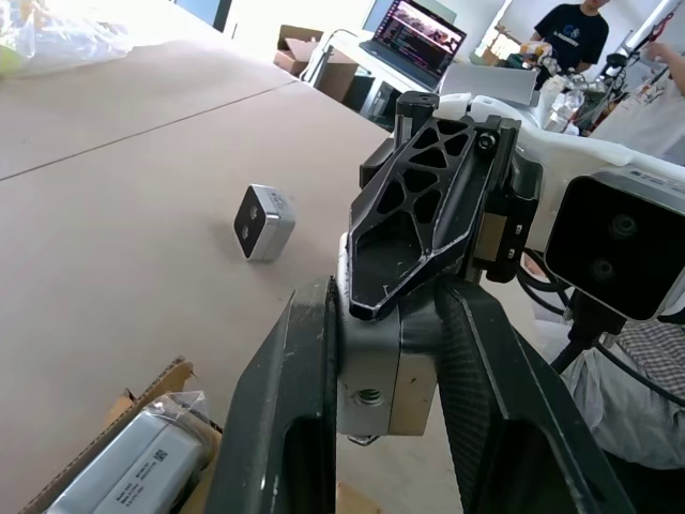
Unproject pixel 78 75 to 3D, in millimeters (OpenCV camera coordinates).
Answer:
(-220, -154, 346)

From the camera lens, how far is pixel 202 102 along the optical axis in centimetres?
41.8

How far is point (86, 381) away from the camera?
172 mm

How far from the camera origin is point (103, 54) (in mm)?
365

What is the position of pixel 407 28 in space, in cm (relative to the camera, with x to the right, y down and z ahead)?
(21.3, -76.1, 136.9)

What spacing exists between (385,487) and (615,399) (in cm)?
77.1

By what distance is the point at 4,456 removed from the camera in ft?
0.460

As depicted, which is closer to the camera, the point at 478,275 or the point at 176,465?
the point at 176,465

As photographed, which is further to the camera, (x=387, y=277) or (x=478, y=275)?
(x=478, y=275)

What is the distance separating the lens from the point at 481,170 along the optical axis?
0.357 ft

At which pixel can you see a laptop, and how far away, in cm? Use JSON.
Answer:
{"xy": [422, 36], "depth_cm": 137.3}

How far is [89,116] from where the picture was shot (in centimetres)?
31.3

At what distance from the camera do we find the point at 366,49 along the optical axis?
1.300 m

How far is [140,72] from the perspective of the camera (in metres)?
0.402

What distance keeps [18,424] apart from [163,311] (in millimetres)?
78

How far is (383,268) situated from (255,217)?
0.197 meters

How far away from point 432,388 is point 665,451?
0.953 m

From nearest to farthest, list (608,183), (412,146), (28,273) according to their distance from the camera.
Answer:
1. (412,146)
2. (608,183)
3. (28,273)
